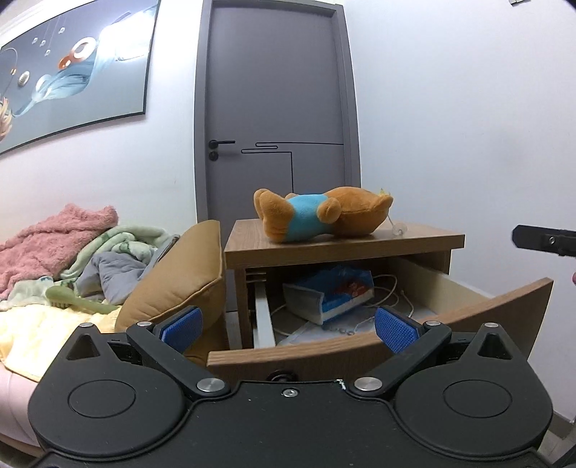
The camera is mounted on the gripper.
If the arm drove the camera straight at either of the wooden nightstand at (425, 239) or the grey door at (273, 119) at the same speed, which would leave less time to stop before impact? the wooden nightstand
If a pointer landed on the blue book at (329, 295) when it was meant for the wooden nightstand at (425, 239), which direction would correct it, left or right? right
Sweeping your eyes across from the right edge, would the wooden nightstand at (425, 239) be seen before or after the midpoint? before
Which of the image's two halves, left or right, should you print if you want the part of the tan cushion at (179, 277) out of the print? right
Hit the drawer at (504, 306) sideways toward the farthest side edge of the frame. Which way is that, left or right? left
